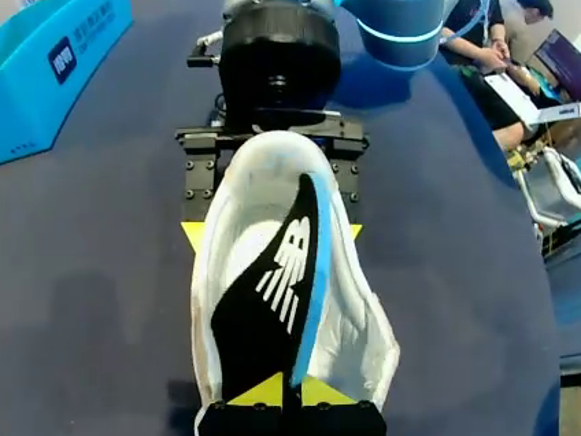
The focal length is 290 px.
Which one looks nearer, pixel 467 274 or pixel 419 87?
pixel 467 274

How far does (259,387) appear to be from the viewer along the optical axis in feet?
0.297

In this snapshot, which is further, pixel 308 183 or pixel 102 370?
pixel 102 370

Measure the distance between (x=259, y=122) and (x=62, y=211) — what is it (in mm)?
221

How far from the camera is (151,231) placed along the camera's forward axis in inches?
9.19

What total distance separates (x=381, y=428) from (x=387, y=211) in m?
0.230

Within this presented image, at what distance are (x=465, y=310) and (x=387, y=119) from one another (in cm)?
24.3

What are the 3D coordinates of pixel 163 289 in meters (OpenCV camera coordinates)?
(-0.102, 0.055, 0.211)

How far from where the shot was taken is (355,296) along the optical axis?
123 mm

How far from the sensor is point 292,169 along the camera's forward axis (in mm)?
129

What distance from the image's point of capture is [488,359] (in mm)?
214

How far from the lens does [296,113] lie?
0.611ft

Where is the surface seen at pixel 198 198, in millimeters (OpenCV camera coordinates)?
(-60, -14, 184)

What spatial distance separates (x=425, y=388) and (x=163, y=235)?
10.37 inches

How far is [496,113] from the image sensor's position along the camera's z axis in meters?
0.847

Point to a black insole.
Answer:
[270,289]

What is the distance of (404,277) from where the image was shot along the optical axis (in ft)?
0.799

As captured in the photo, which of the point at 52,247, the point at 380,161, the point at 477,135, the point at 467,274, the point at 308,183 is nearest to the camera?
the point at 308,183
